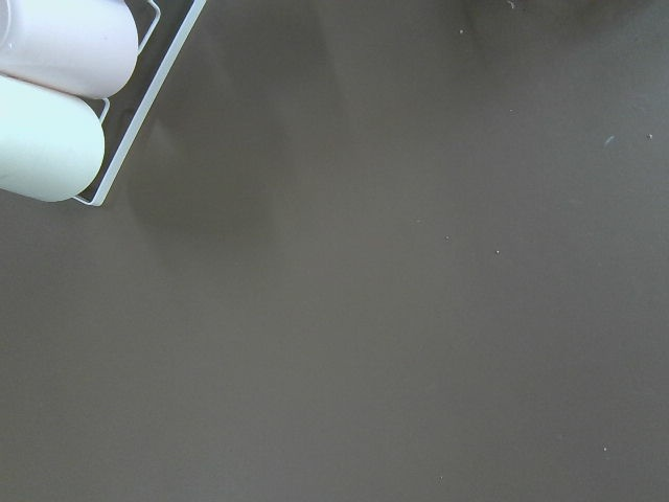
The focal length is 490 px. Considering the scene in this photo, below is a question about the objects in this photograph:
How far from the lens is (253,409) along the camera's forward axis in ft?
1.327

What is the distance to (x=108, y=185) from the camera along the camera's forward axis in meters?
0.411

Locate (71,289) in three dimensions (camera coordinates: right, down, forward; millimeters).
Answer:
(-224, 30, 414)

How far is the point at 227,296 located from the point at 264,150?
12.6 centimetres

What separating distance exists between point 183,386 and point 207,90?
249 mm

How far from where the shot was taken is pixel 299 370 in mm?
403

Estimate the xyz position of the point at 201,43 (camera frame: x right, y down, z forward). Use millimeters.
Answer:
(-113, -177, 409)

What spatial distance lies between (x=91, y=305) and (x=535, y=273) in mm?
370

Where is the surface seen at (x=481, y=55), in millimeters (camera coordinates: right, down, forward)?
(119, -161, 396)

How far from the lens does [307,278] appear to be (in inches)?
15.86

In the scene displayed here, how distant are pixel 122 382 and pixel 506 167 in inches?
14.38

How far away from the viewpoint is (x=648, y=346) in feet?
1.272

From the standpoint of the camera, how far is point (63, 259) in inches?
16.31

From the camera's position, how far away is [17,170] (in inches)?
11.69

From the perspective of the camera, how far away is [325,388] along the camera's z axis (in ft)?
1.317

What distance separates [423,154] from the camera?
398 mm

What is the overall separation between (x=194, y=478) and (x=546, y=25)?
1.549ft

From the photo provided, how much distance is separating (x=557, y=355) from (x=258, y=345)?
0.243 m
